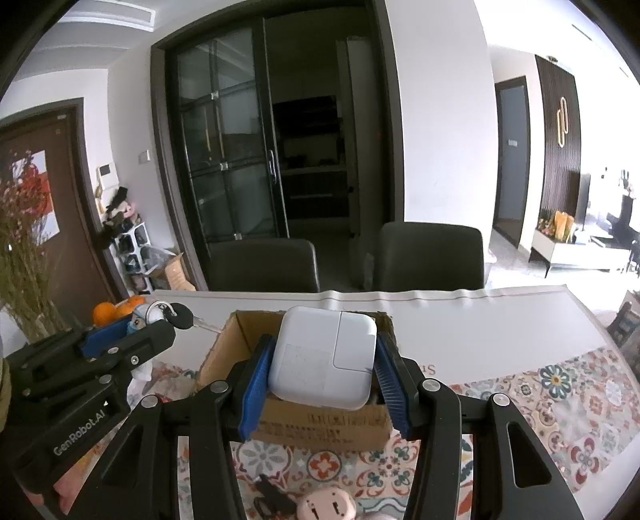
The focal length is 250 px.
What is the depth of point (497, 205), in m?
2.921
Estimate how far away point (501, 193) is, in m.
2.837
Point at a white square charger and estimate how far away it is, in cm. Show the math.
Location: (322, 362)
Edge pixels: (274, 352), (373, 364)
Apparent size = sqrt((373 - 274)^2 + (364 - 352)^2) = 100 px
Physical size ≈ 4.2 cm
Distance from the camera = focal length * physical size / apparent size = 250 * 4.2 / 100 = 10.5 cm
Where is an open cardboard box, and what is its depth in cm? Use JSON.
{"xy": [320, 430], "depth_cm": 24.4}
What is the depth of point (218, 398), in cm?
6.9
